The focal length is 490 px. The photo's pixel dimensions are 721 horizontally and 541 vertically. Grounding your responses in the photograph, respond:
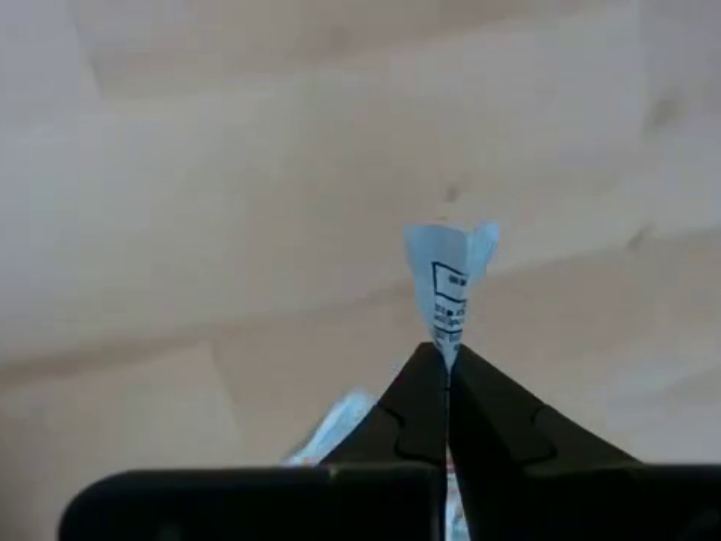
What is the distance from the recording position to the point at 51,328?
0.642ft

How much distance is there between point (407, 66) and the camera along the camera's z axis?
0.172 m

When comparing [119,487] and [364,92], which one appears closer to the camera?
[119,487]

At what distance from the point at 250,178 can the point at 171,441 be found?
4.75 inches

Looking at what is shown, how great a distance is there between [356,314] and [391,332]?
17 millimetres

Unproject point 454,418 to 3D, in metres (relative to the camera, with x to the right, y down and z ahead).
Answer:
(0.017, 0.027, 0.086)

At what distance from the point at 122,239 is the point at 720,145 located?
9.35 inches

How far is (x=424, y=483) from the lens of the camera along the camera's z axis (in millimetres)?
34

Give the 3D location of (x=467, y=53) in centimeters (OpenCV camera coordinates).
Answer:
(3.9, -7.7, 17.1)

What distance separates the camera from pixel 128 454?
8.53 inches

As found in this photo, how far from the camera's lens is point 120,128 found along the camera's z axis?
174 mm

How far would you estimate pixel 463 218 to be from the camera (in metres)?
0.191

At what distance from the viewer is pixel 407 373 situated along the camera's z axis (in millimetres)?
87

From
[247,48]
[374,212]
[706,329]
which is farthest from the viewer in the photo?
[706,329]

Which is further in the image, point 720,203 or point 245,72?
point 720,203

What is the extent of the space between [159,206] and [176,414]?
0.089 m

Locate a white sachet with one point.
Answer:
(452, 278)

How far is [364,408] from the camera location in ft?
0.707
